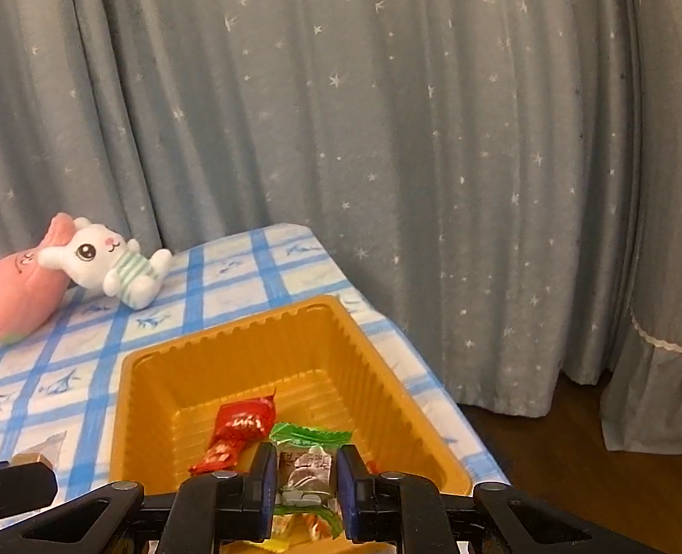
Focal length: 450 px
Query: how far is pixel (250, 194) from pixel (479, 64) in real life
No need to be exact. Reply in plain English.
Result: Estimated: 58 cm.
Query: What is the true 3D distance from pixel (451, 475) to pixel (321, 463)? No need to be exact. Reply in plain English.
Result: Approximately 13 cm.
Query: Pixel (61, 411) further away than pixel (250, 194)? Write 1 for yes and 0 for no.
Result: 0
